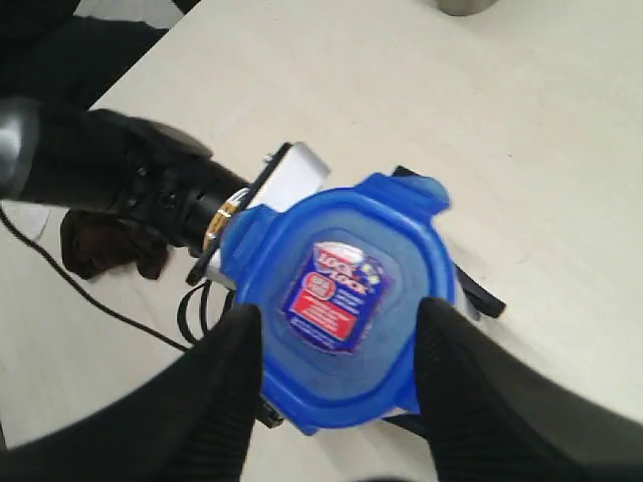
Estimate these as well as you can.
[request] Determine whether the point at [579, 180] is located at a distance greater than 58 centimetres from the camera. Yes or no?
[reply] no
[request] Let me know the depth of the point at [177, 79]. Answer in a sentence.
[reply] The camera is 58.8 centimetres from the point at [177, 79].
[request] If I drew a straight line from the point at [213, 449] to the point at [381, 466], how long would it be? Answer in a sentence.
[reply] It's about 28.9 centimetres.
